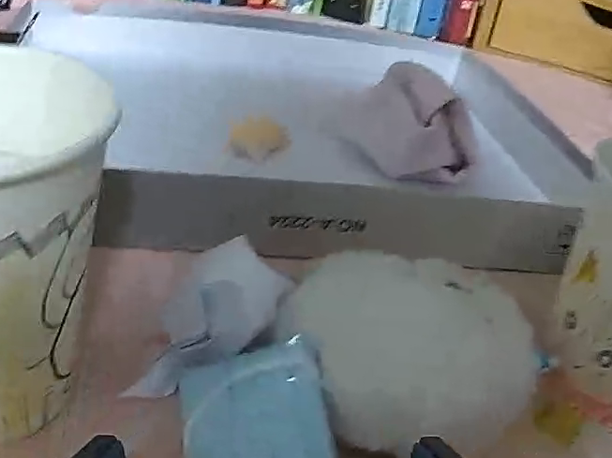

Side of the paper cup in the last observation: left.
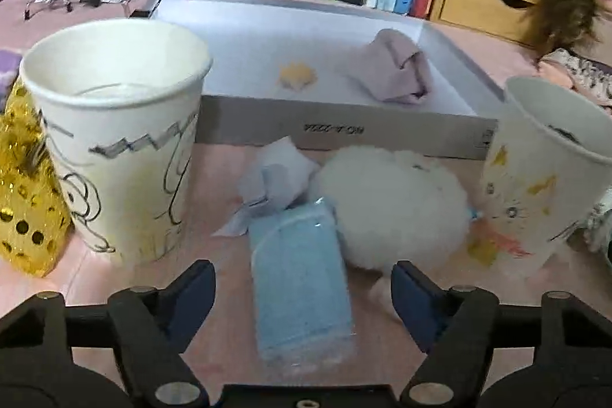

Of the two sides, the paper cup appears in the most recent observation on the left.
